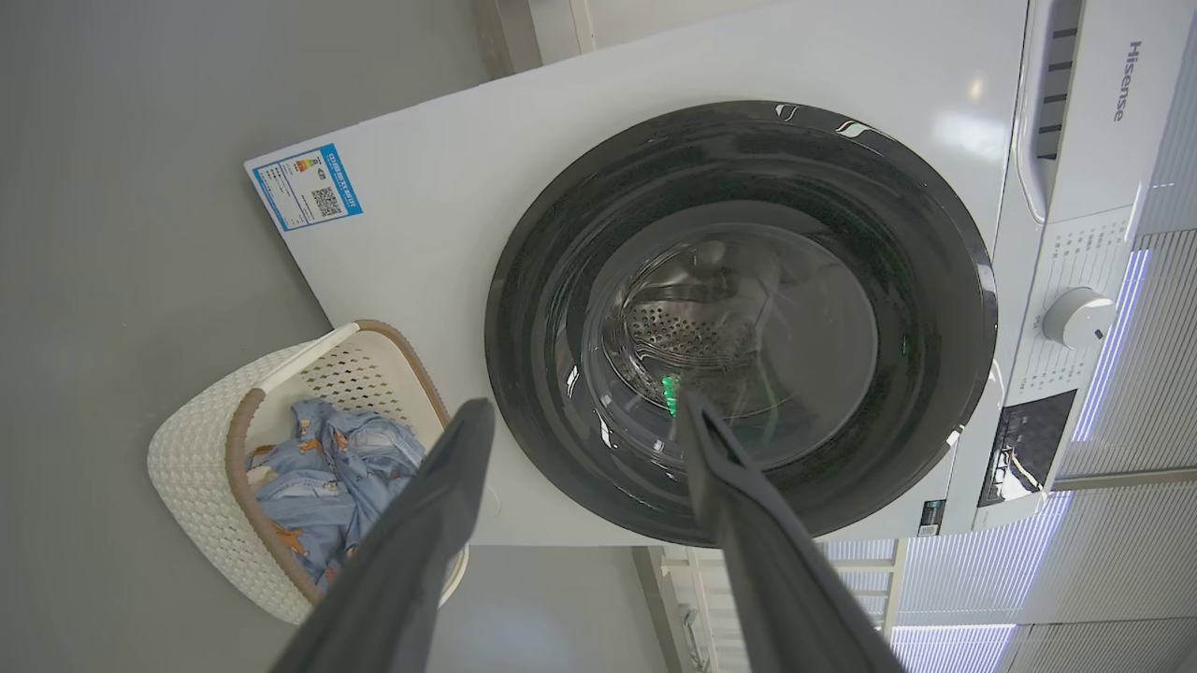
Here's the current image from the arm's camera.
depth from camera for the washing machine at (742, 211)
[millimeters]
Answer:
385 mm
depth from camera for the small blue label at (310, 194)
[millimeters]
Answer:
437 mm
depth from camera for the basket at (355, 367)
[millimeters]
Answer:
490 mm
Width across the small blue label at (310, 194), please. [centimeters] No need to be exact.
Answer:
7 cm
